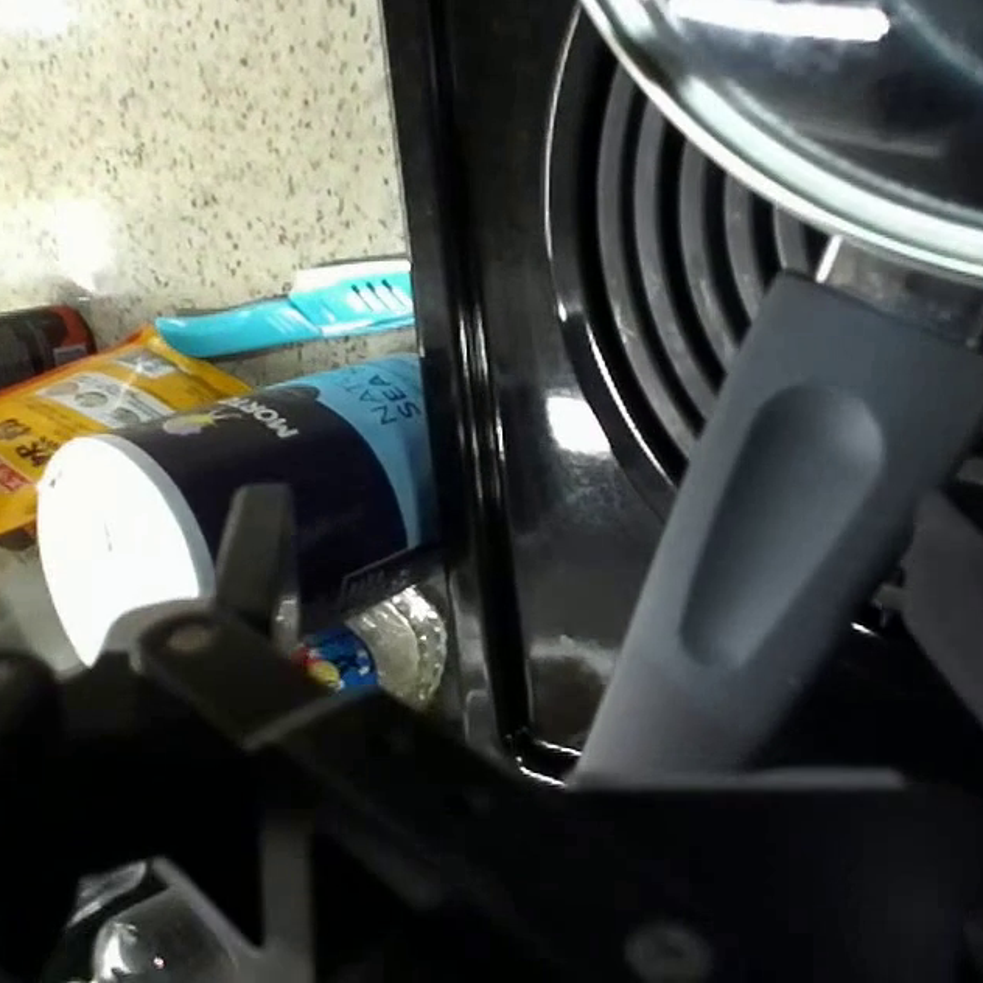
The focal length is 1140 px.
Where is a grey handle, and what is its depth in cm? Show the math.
Position in the image: (857, 402)
Edges: (672, 510), (856, 605)
Size in pixels = √((856 - 672)² + (605 - 510)²) = 207 px
Physical size ≈ 3.3 cm
Depth = focal length · physical size / size in pixels = 1140 · 3.3 / 207 = 18.2 cm
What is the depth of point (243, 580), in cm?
13.1
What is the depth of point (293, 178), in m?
0.452
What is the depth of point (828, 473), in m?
0.177
